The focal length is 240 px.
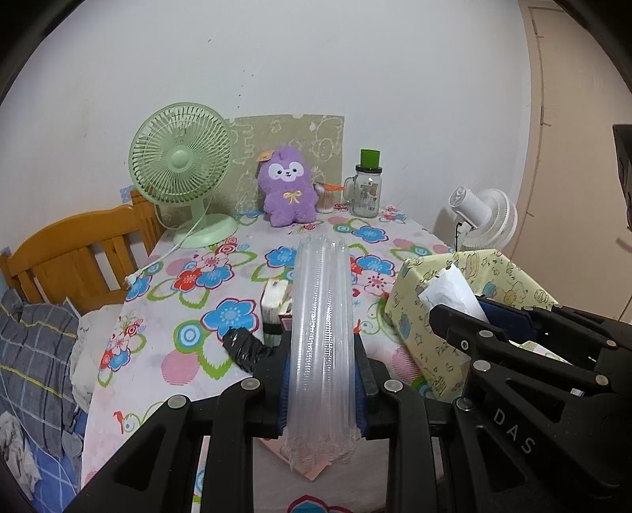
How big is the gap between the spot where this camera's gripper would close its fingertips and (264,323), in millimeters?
150

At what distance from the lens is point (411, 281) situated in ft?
0.851

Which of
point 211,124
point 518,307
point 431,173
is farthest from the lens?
point 431,173

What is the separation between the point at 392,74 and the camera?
54.3 cm

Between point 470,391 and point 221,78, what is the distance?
2.440ft

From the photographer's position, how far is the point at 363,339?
0.305 meters

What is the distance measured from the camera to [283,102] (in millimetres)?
537

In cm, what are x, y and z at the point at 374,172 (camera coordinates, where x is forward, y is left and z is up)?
(58.0, -14.5, 27.0)

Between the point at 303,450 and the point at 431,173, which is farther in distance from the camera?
the point at 431,173

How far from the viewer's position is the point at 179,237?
0.515 metres

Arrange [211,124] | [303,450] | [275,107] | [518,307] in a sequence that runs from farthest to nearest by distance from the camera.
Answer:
[275,107] > [211,124] > [518,307] > [303,450]

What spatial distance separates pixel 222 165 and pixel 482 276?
519 mm

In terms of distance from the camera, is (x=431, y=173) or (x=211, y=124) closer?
(x=211, y=124)

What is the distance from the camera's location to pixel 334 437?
7.4 centimetres

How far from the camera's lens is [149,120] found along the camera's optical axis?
291 mm

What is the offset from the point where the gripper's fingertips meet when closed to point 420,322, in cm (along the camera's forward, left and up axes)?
(11.6, -11.1, -1.6)

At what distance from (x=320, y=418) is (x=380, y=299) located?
0.307 m

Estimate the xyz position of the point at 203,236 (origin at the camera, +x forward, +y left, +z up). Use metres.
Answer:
(0.512, 0.266, 0.092)

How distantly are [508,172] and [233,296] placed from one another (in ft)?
4.370

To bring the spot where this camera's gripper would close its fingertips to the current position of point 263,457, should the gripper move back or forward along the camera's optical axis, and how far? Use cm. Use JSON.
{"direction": "forward", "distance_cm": 4.7}

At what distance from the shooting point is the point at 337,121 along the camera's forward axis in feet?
1.998

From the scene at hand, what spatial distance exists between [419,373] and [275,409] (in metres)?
0.242

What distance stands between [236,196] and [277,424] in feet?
2.253

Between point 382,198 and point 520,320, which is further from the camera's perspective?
point 382,198

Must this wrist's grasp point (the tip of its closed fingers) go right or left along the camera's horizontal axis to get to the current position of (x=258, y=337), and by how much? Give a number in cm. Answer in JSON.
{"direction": "left", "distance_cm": 7.8}

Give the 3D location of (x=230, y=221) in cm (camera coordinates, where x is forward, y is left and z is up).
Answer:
(57.8, 22.3, 14.0)

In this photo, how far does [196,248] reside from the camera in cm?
50.3
